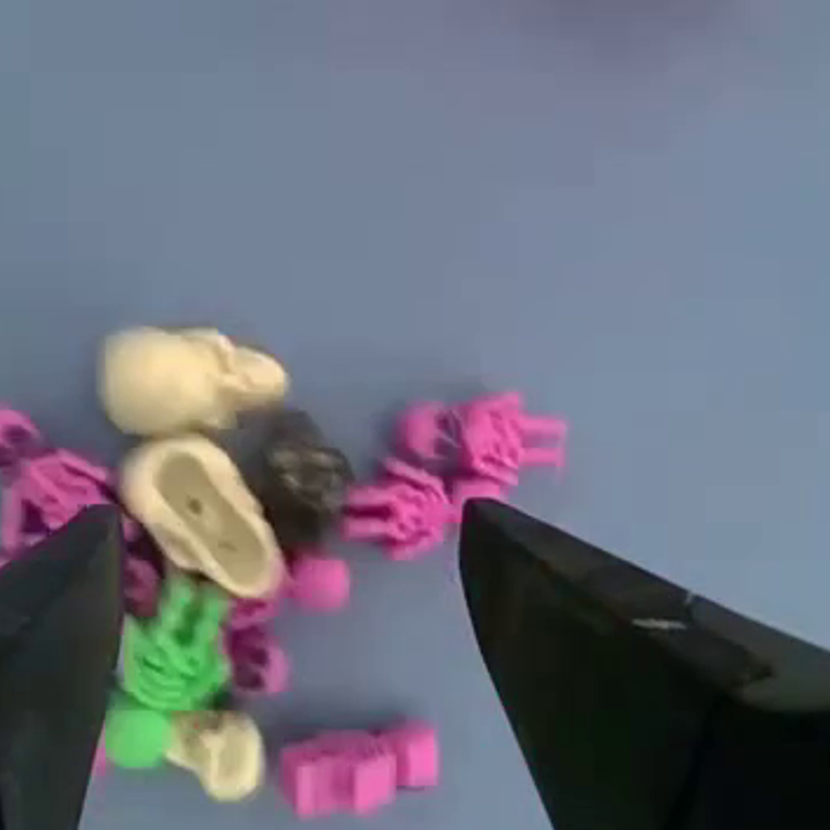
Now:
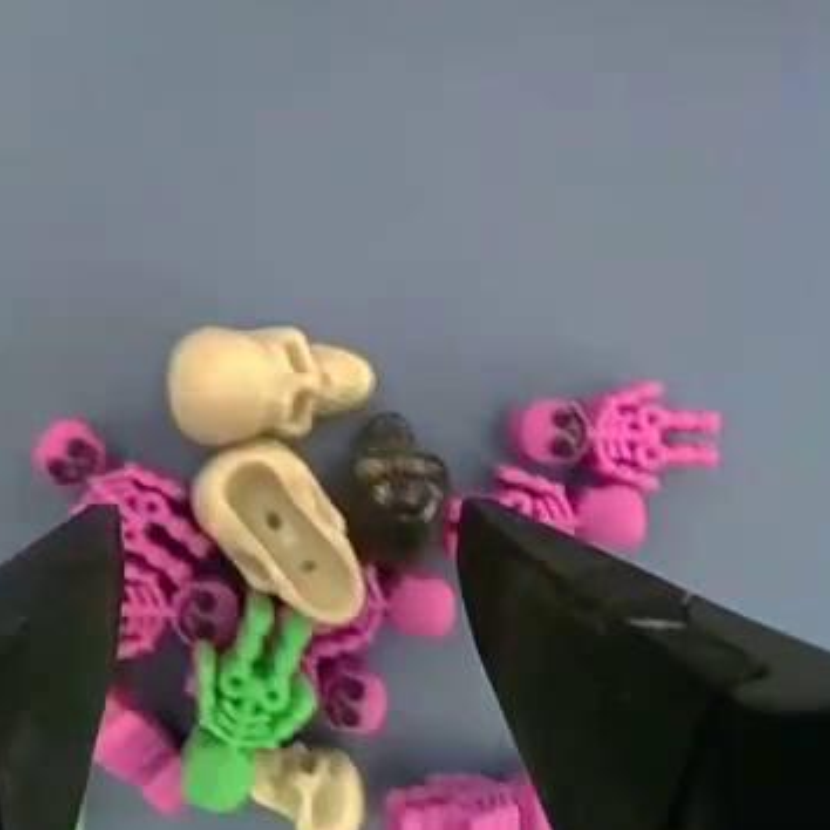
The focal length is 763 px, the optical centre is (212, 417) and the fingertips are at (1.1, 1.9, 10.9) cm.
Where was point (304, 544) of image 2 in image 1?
[225, 528]
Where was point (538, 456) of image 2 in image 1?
[421, 453]
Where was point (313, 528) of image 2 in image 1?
[234, 514]
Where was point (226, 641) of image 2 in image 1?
[148, 614]
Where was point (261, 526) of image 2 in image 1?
[185, 510]
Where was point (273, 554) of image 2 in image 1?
[199, 537]
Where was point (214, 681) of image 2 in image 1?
[139, 650]
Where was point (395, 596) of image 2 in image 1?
[298, 574]
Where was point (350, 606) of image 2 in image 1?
[263, 583]
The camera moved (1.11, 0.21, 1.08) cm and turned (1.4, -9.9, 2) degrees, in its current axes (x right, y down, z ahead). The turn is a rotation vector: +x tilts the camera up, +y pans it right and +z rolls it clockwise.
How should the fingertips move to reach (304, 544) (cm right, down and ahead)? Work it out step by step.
In image 1: (225, 528)
Lens distortion: small
Without the rotation = (225, 528) rotated by (-1.4, 9.9, -2) degrees = (363, 547)
Shift in x = 363 - 304 = 59 px
Pixels from centre = 363 - 212 = 151 px
Depth = (focal length * move right - pixels from centre * move ahead) / shift = (763 * 1.11 - 151 * 1.08) / 59 = (846.93 - 163.08) / 59 = 683.85 / 59 = 11.6 cm
Right of the camera = (x - centre x) * depth / focal length = (304 - 212) * 11.6 / 763 = 1.4 cm
Down from the camera = (y - centre y) * depth / focal length = (544 - 417) * 11.6 / 763 = 1.9 cm
From the fingertips = (right, down, depth) - fingertips = (1.4, 1.9, 11.6) - (1.1, 1.9, 10.9) = (0.3, 0.0, 0.7) cm
Between the fingers? maybe
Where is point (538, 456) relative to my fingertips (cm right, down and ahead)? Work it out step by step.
In image 1: (421, 453)
Lens distortion: small
Without the rotation = (421, 453) rotated by (-1.4, 9.9, -2) degrees = (573, 465)
Shift in x = 573 - 538 = 35 px
Pixels from centre = 573 - 212 = 361 px
Depth = (focal length * move right - pixels from centre * move ahead) / shift = (763 * 1.11 - 361 * 1.08) / 35 = (846.93 - 389.88) / 35 = 457.05 / 35 = 13.1 cm
Right of the camera = (x - centre x) * depth / focal length = (538 - 212) * 13.1 / 763 = 5.6 cm
Down from the camera = (y - centre y) * depth / focal length = (456 - 417) * 13.1 / 763 = 0.7 cm
From the fingertips = (right, down, depth) - fingertips = (5.6, 0.7, 13.1) - (1.1, 1.9, 10.9) = (4.5, -1.2, 2.2) cm
Between the fingers? no
